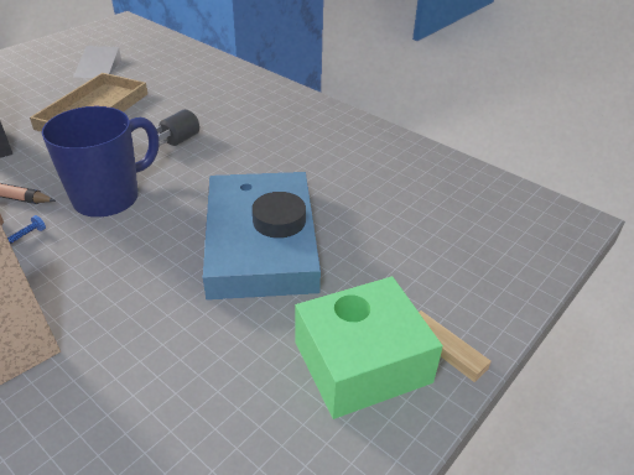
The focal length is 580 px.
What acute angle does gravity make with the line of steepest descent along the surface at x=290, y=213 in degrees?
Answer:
90°.
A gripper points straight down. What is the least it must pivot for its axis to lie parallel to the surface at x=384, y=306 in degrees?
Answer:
90°.
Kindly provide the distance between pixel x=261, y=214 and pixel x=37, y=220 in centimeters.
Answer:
19.9 cm.
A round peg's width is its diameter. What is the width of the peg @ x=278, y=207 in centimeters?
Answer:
4.5 cm.
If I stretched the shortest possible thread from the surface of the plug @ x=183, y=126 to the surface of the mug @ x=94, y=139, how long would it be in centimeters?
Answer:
3.4 cm.
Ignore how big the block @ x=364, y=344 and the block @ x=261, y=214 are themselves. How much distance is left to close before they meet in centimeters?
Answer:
3.9 cm.
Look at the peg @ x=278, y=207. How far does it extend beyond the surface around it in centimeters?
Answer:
1.4 cm.
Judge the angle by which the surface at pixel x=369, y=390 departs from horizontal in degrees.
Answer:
90°.
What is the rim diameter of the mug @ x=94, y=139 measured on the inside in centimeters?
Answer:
7.0 cm.
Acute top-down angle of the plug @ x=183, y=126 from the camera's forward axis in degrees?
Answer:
35°.
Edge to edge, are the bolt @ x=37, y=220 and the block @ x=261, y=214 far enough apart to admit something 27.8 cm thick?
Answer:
No.
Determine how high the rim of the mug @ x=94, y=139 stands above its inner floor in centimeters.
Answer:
7.2 cm.
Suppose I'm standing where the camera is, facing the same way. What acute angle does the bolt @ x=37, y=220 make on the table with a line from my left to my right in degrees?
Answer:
56°.
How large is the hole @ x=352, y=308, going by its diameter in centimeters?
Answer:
2.5 cm.
